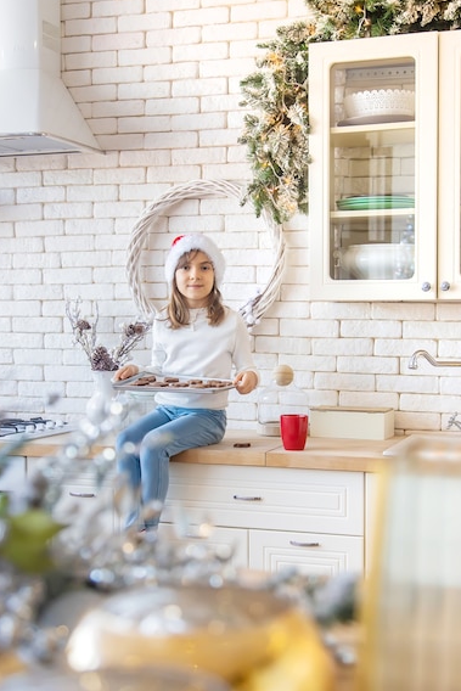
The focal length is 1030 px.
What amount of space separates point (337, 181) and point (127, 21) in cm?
120

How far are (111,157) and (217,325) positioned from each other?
0.89 m

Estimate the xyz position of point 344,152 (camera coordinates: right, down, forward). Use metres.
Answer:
(0.38, -0.64, 3.39)

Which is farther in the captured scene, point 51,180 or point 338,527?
point 51,180

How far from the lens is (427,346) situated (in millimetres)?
3605

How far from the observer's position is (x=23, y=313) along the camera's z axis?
4140 millimetres

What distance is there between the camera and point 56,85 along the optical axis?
3855mm

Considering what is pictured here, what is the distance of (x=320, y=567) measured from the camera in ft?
10.2

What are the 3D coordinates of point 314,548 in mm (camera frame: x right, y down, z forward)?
(256, 617, 3119)

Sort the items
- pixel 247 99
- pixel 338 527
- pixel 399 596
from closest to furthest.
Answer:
pixel 399 596
pixel 338 527
pixel 247 99

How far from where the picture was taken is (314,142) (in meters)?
3.40

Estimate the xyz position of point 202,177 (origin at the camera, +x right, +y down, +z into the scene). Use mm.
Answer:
(-105, -634, 3862)

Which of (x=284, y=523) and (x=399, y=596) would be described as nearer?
(x=399, y=596)

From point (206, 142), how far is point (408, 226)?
0.94 meters

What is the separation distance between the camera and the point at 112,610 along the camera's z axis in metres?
0.74

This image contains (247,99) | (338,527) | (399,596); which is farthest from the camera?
(247,99)

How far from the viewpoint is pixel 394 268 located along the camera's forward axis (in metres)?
3.31

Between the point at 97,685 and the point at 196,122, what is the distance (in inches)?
134

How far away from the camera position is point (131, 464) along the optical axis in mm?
3239

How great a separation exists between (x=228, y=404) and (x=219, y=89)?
1.18 metres

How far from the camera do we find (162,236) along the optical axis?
392 centimetres

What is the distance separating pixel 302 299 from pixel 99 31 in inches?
53.0
